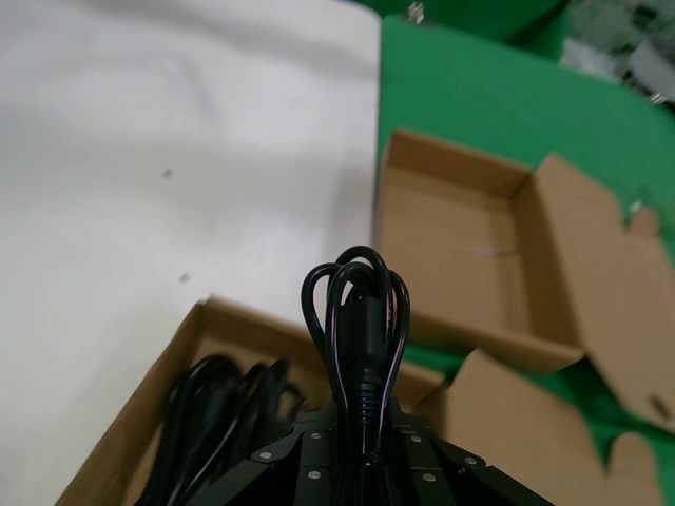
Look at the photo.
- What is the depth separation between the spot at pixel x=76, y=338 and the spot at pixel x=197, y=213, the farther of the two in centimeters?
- 9.7 cm.
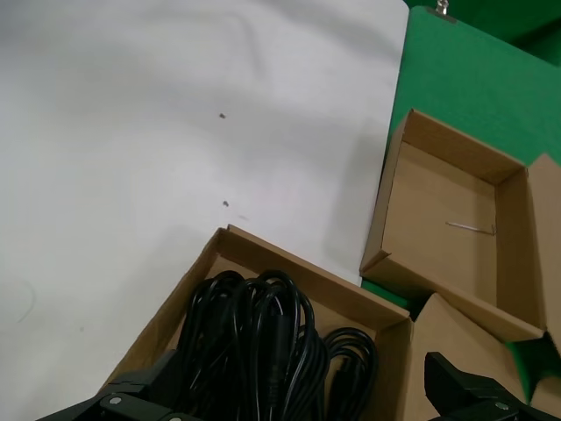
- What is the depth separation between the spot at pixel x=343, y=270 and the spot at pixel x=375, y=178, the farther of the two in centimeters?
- 8.2 cm.
